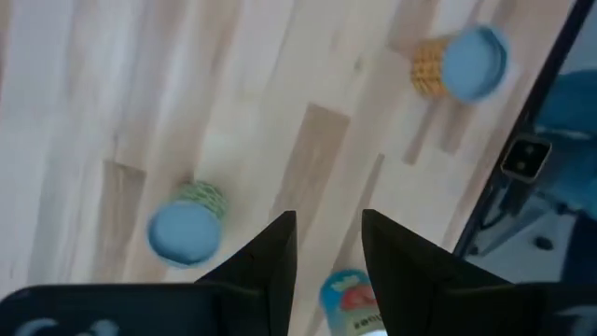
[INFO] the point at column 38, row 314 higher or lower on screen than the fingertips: Lower
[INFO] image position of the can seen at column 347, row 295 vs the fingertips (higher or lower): Lower
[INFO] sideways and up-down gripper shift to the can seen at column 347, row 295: Right: 38 mm / down: 178 mm
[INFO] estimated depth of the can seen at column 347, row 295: 320 mm
